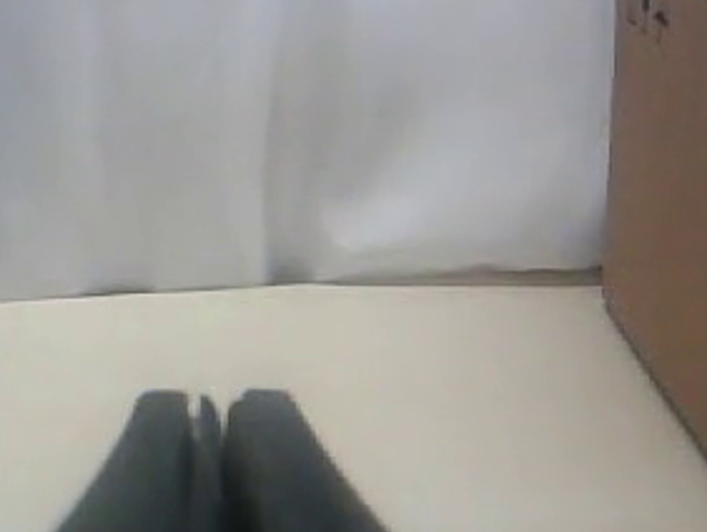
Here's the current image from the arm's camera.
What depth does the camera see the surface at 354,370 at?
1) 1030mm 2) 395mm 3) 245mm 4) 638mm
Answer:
4
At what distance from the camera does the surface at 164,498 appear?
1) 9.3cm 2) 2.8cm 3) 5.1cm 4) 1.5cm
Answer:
1
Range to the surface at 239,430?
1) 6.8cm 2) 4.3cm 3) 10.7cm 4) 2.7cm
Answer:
3
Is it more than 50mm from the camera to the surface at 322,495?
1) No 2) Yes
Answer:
2
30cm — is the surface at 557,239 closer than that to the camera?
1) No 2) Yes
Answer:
1
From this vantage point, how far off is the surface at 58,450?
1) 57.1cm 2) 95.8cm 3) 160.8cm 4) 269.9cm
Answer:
1
